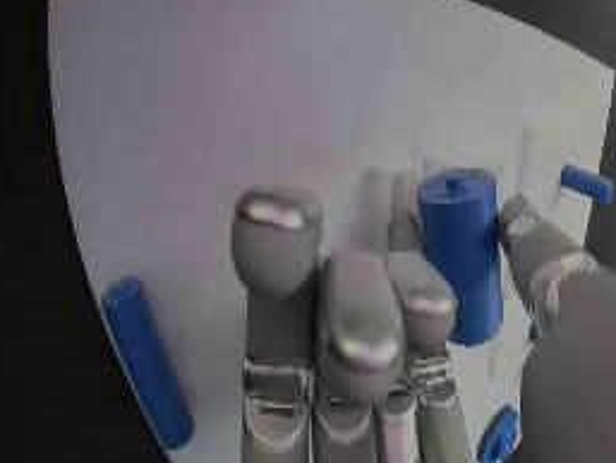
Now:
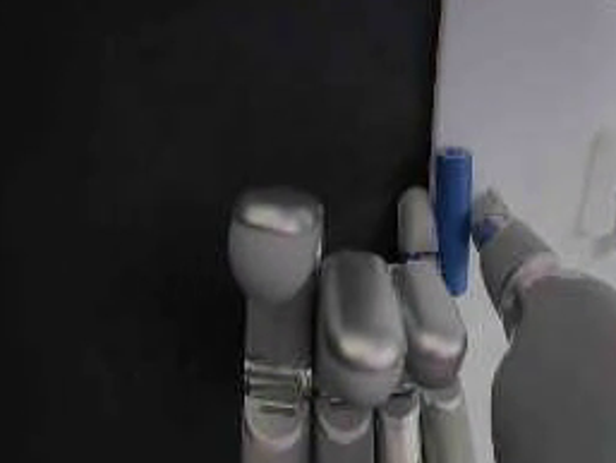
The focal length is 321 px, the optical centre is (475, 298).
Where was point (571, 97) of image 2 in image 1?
[296, 154]
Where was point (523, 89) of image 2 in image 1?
[205, 180]
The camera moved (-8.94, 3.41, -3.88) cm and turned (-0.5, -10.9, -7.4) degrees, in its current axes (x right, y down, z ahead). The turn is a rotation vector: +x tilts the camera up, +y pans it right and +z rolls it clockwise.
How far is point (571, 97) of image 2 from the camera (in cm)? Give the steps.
Match in image 1: (296, 154)
Lens distortion: too large to triangulate
Estimated depth ≈ 15.1 cm
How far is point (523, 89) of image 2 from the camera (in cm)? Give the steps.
Match in image 1: (205, 180)
Lens distortion: too large to triangulate
Estimated depth ≈ 13.4 cm
